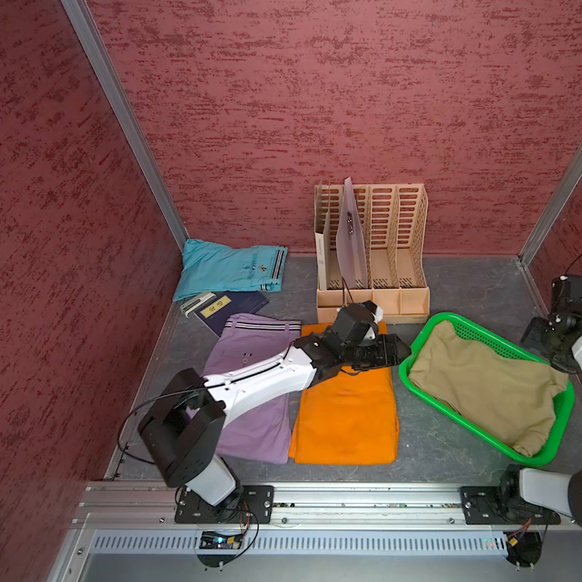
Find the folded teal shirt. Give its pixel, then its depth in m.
(208, 267), 1.155 m
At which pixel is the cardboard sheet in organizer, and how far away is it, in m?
(321, 239), 0.864 m
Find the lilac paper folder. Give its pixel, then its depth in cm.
(352, 258), 120.1 cm
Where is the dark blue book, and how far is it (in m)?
(215, 316), 1.053 m
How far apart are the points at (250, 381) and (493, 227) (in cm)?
98.5
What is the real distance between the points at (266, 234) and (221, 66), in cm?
51.5
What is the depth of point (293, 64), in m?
0.798
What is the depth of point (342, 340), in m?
0.638
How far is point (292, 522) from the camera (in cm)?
74.2
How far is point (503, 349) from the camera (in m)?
0.915
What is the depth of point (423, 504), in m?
0.770
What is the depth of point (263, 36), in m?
0.755
